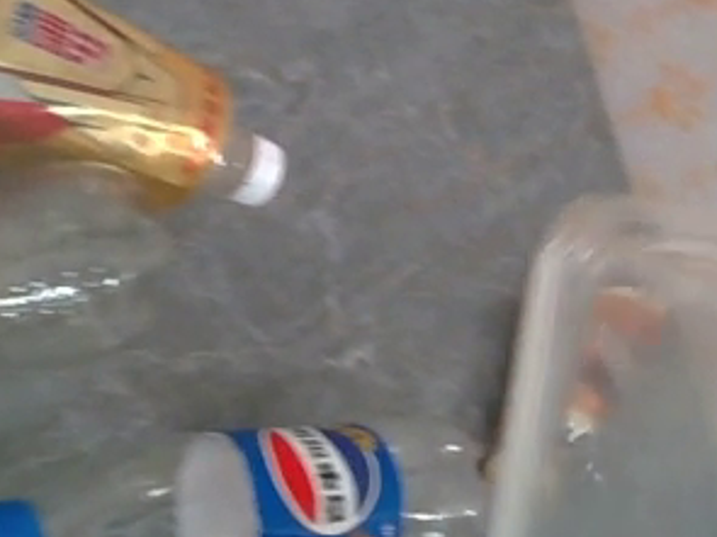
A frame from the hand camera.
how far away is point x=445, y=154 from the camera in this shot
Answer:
584 millimeters
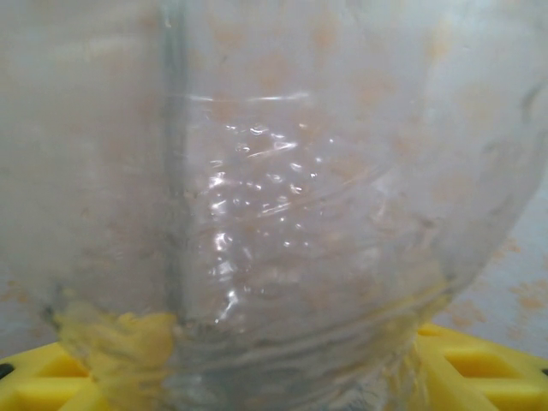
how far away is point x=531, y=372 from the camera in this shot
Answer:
62 millimeters
